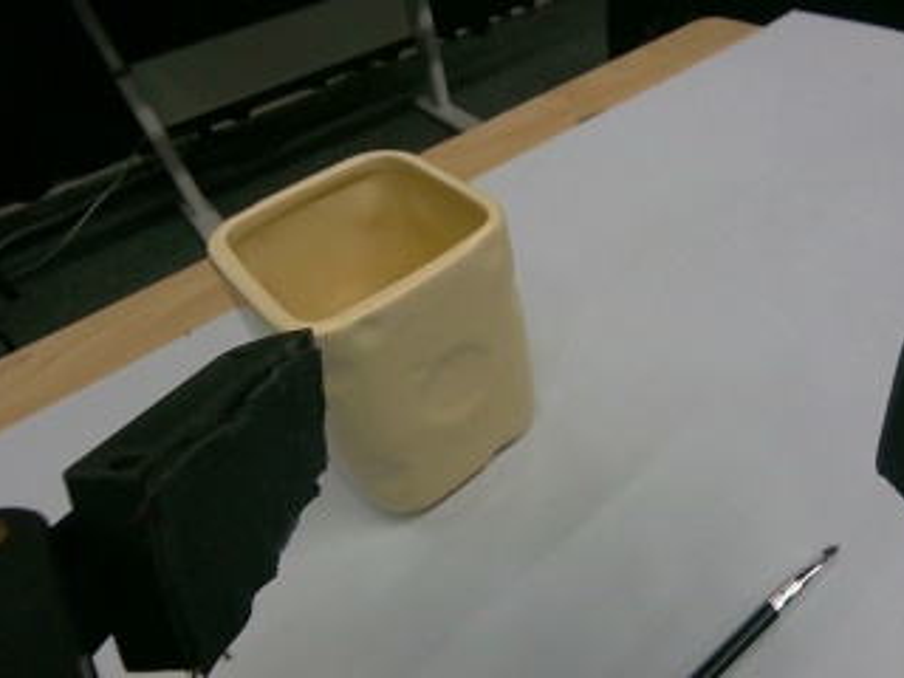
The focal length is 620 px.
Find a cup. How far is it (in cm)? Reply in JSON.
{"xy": [363, 258], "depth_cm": 25.8}
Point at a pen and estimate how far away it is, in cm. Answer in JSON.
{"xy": [764, 617], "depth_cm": 21.0}
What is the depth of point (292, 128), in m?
1.935
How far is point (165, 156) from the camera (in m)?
1.445
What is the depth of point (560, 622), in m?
0.216
